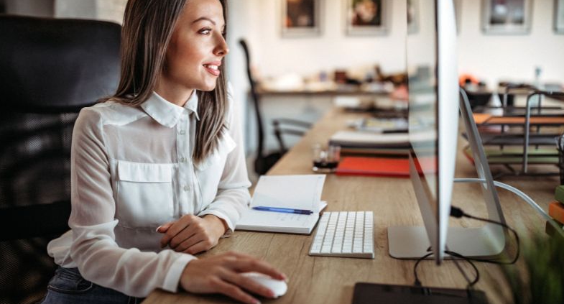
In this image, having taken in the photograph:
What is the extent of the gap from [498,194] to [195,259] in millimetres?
837

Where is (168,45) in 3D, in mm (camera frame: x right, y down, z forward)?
(-238, -222, 1081)

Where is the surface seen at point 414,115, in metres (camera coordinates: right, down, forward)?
(0.25, -0.07, 0.96)

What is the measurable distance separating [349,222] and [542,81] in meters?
5.02

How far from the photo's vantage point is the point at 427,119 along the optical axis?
72 centimetres

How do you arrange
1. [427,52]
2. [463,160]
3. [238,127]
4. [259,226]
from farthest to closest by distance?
[463,160] > [238,127] > [259,226] > [427,52]

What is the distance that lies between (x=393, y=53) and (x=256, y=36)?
1.58 metres

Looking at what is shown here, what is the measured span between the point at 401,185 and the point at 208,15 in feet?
2.39

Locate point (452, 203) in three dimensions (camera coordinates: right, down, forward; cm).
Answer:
(40, 12, 122)

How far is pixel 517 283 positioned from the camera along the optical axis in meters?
0.51

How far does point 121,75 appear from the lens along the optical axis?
1116mm

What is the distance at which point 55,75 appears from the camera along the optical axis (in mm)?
1284

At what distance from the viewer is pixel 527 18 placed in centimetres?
563

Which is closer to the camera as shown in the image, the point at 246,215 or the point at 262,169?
the point at 246,215

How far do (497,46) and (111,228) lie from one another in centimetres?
564

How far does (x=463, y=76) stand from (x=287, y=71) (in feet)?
7.19

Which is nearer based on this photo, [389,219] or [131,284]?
[131,284]

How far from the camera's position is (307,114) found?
564 centimetres

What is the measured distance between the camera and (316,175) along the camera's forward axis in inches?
52.0

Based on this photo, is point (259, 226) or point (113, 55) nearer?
point (259, 226)

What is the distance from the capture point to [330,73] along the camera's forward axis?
6023 millimetres

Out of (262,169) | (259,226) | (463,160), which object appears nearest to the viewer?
(259,226)

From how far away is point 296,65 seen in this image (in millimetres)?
6074
